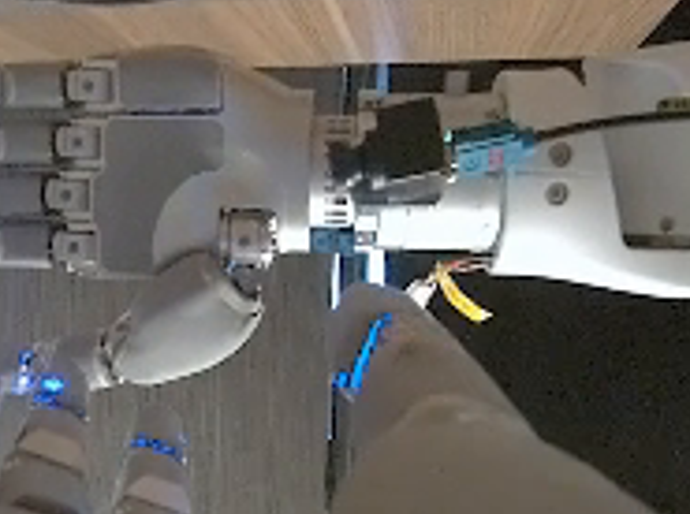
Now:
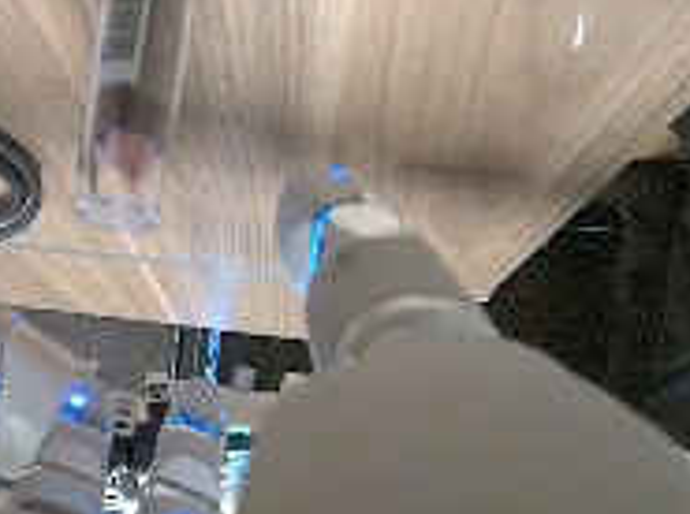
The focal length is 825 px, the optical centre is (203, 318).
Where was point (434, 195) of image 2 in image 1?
out of view
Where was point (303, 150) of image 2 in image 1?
out of view
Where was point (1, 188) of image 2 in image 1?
out of view
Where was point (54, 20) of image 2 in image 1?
out of view
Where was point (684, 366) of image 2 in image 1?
out of view
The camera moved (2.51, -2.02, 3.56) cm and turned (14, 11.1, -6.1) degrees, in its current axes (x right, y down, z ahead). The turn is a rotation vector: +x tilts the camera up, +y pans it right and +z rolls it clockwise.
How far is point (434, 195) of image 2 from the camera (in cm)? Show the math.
Same point in image 1: out of view, so can't triangulate
Depth ≈ 35.7 cm
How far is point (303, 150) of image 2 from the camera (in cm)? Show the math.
Same point in image 1: out of view, so can't triangulate
Depth ≈ 32.8 cm
